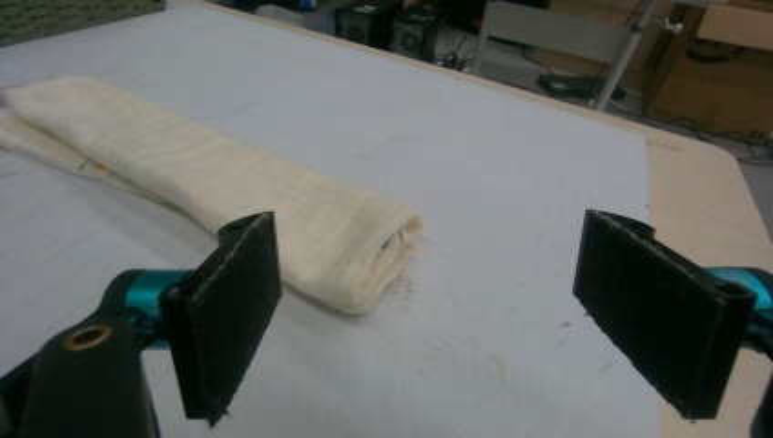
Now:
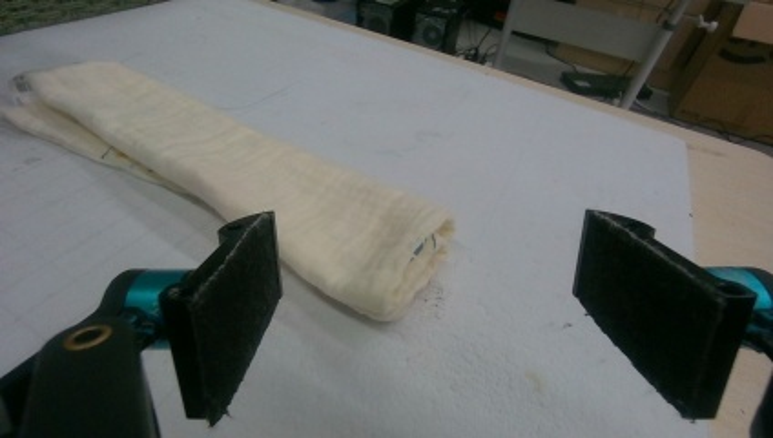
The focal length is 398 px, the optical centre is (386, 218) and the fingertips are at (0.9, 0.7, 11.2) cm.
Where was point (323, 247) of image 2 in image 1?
[297, 246]
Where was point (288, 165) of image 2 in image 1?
[263, 171]
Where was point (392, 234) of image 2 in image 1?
[361, 232]
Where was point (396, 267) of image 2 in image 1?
[364, 261]
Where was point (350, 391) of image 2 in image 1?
[324, 380]
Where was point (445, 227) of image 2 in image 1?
[412, 224]
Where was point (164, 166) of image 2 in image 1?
[141, 176]
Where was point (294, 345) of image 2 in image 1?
[270, 340]
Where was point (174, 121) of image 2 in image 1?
[150, 132]
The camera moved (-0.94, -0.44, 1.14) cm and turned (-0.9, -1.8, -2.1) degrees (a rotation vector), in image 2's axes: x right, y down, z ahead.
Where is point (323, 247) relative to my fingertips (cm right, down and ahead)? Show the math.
In image 1: (297, 246)
Lens distortion: small
Corrected for the turn = (297, 246) rotated by (0.9, 1.8, 2.1) degrees = (309, 237)
Parallax in x = 309 − 323 = -14 px
Pixels from centre = 309 − 386 = -77 px
Depth = (focal length × move right − pixels from centre × move ahead) ÷ parallax = (398 × (-0.94) − (-77) × 1.14) ÷ (-14) = (-374.12 − (-87.78)) ÷ (-14) = -286.34 ÷ (-14) = 20.5 cm
Right of the camera = (x − centre x) × depth ÷ focal length = (323 − 386) × 20.5 ÷ 398 = -3.2 cm
Down from the camera = (y − centre y) × depth ÷ focal length = (247 − 218) × 20.5 ÷ 398 = 1.5 cm
Offset = (right, down, depth) − fingertips = (-3.2, 1.5, 20.5) − (0.9, 0.7, 11.2) = (-4.1, 0.8, 9.3) cm
Between the fingers? no
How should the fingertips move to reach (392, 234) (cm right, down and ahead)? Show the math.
In image 1: (361, 232)
Lens distortion: small
Corrected for the turn = (361, 232) rotated by (0.9, 1.8, 2.1) degrees = (373, 225)
Parallax in x = 373 − 392 = -19 px
Pixels from centre = 373 − 386 = -13 px
Depth = (focal length × move right − pixels from centre × move ahead) ÷ parallax = (398 × (-0.94) − (-13) × 1.14) ÷ (-19) = (-374.12 − (-14.82)) ÷ (-19) = -359.3 ÷ (-19) = 18.9 cm
Right of the camera = (x − centre x) × depth ÷ focal length = (392 − 386) × 18.9 ÷ 398 = 0.3 cm
Down from the camera = (y − centre y) × depth ÷ focal length = (234 − 218) × 18.9 ÷ 398 = 0.8 cm
Offset = (right, down, depth) − fingertips = (0.3, 0.8, 18.9) − (0.9, 0.7, 11.2) = (-0.6, 0.1, 7.7) cm
Between the fingers? no
